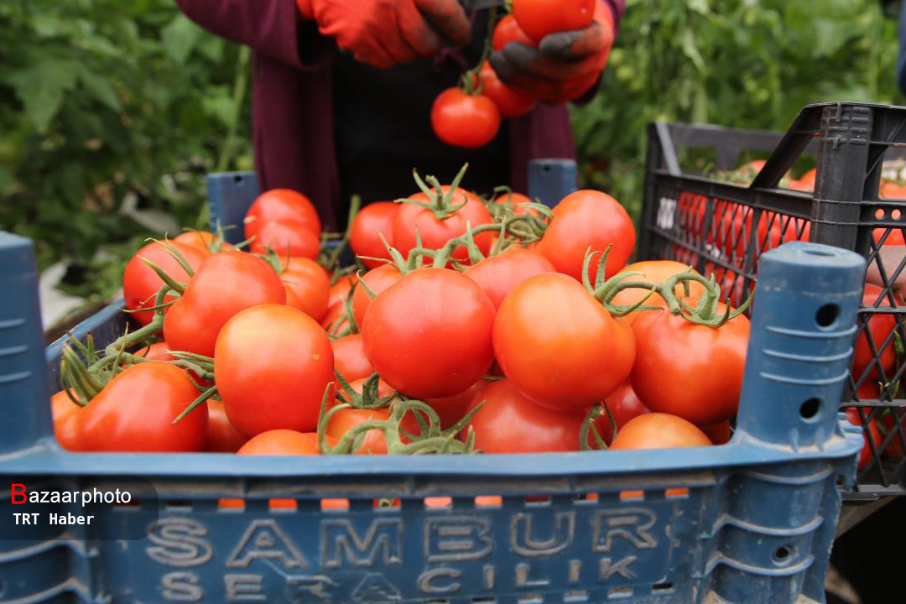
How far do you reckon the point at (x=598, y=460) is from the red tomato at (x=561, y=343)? 3.0 in
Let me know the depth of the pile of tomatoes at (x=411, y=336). 22.8 in
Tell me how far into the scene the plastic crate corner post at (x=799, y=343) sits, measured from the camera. 19.6 in
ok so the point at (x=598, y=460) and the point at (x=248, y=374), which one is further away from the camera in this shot The point at (x=248, y=374)
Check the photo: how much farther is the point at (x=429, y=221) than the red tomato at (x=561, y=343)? 8.1 in
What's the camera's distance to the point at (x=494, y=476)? 19.5 in
